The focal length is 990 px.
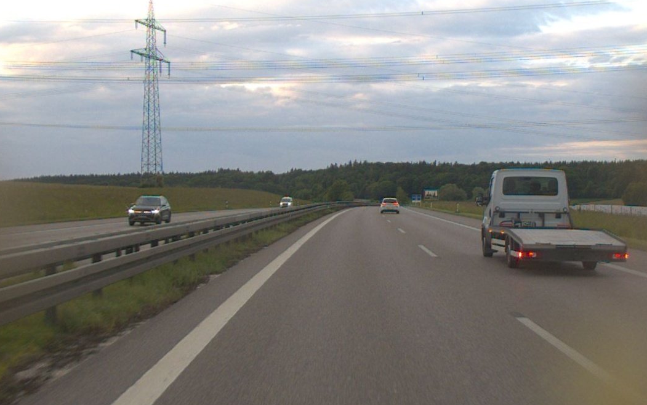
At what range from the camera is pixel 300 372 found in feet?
28.5

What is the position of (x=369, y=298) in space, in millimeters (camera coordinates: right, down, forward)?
(683, 1374, 14882)

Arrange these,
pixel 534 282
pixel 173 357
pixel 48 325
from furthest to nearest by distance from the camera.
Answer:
pixel 534 282
pixel 48 325
pixel 173 357

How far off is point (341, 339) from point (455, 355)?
4.85 feet

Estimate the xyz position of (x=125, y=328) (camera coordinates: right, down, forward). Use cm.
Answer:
(-226, 137, 1148)

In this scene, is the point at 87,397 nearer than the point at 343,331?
Yes

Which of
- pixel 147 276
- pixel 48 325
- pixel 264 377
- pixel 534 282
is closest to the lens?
pixel 264 377

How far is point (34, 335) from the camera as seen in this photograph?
10003 mm

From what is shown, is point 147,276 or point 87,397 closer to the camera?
point 87,397

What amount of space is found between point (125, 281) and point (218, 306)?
1.64 meters

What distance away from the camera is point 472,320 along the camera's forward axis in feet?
41.1

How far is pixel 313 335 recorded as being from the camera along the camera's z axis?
10.9 meters

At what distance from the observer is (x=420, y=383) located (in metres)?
8.28

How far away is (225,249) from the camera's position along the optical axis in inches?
960

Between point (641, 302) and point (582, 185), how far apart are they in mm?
9206

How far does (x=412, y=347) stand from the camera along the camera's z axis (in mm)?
10151

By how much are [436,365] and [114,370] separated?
9.39 ft

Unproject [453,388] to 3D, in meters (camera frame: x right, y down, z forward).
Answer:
(1.03, 1.41, 7.88)

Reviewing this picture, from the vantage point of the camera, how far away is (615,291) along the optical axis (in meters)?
16.3

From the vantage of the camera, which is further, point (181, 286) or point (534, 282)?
point (534, 282)

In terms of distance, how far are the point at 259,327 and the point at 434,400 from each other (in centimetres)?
444

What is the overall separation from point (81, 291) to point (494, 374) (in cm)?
476

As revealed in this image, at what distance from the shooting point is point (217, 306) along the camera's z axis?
44.6 ft
